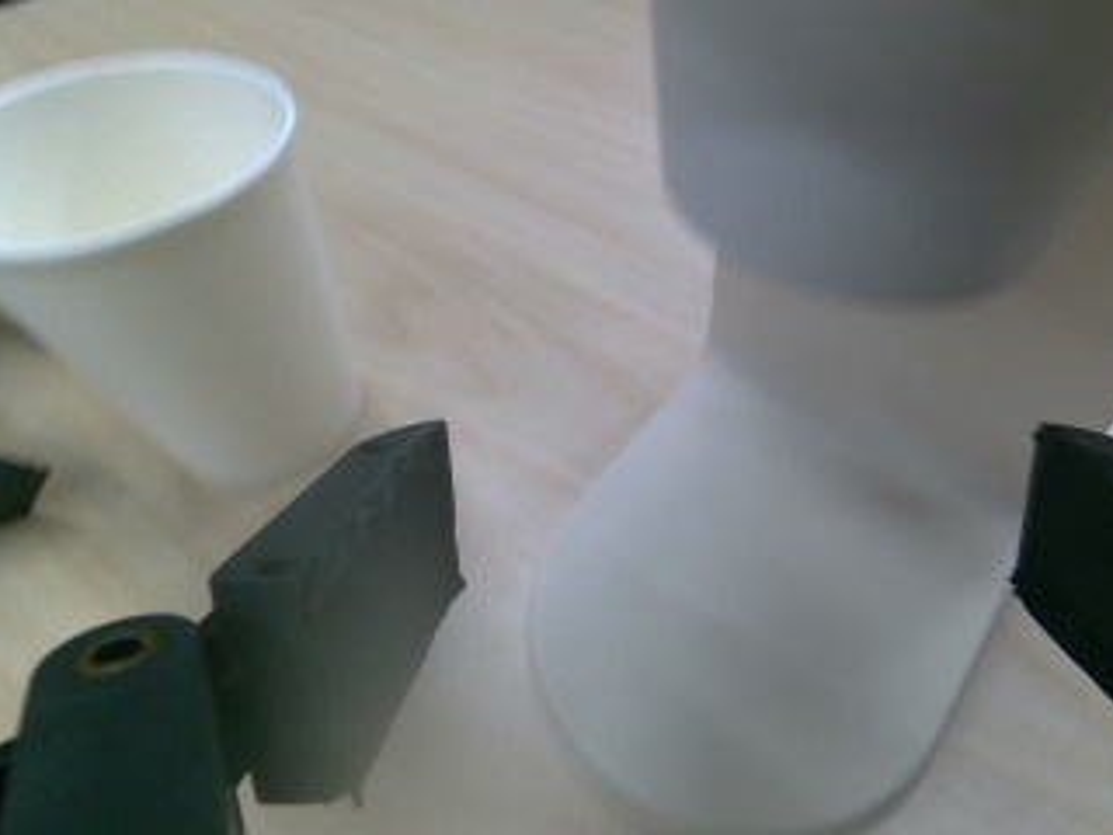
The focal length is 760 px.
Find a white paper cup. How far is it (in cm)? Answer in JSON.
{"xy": [217, 321], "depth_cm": 17.0}
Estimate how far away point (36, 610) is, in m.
0.187
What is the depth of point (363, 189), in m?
0.320
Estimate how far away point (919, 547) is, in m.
0.195
